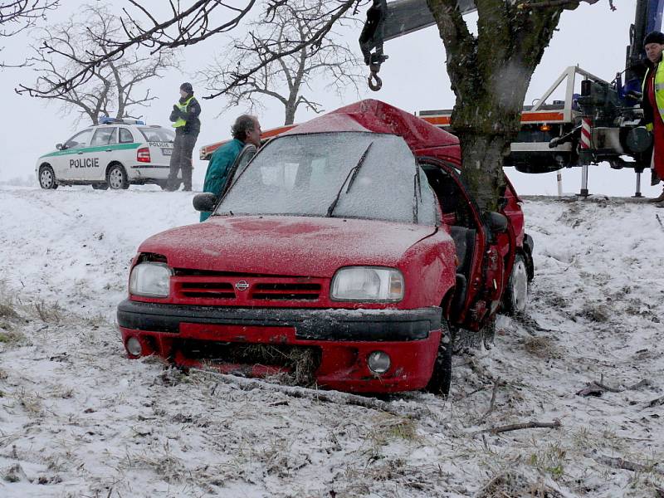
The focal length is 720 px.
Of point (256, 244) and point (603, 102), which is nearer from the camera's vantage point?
point (256, 244)

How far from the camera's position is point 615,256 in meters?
9.35

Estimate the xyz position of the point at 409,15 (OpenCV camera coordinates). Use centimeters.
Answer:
(83, -249, 767)

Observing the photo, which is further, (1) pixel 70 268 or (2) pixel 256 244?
(1) pixel 70 268

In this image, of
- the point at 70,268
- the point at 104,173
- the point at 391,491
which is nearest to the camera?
the point at 391,491

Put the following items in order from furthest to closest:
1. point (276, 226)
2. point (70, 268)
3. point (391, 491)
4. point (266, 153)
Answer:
point (70, 268) > point (266, 153) > point (276, 226) > point (391, 491)

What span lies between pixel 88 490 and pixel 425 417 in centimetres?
188

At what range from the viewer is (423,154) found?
19.5 ft

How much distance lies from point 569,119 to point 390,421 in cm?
1134

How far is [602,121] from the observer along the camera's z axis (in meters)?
13.0

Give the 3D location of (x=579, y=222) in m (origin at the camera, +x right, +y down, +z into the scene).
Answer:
(3.67, -0.40, 10.68)

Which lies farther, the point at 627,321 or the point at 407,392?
the point at 627,321

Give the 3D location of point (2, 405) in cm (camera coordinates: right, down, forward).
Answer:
(-151, 72, 330)

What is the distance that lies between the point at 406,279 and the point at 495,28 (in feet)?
11.4

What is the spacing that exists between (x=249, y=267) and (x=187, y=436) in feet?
3.68

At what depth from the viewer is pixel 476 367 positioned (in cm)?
531

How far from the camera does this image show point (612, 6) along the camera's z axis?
519 centimetres

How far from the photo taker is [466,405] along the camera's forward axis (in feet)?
14.4

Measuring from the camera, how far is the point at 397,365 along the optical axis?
12.8ft

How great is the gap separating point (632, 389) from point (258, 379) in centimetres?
287

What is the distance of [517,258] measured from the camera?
7.28 meters

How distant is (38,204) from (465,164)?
10695 millimetres

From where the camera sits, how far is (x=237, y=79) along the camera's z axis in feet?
26.4
